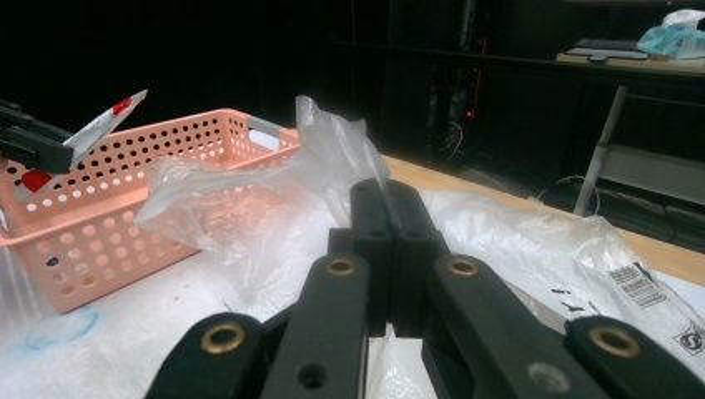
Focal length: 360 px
[INFO] how much farther pixel (544,201) is than the basket at (125,206) (metres): 1.400
[INFO] straight-line distance the barcode label at (635,285) to the basket at (125,206) (metres): 0.420
[INFO] measured depth of pixel (577,301) (metres): 0.281
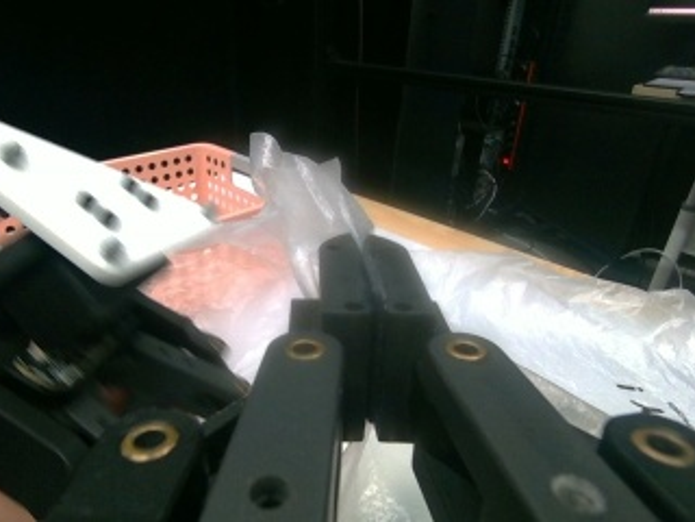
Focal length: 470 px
[INFO] how much farther pixel (205,107) is than pixel (567,275) (metres): 0.853
[INFO] straight-line distance pixel (213,33) to pixel (537,31) (metres): 1.278
[INFO] measured depth of pixel (296,377) (metres): 0.067
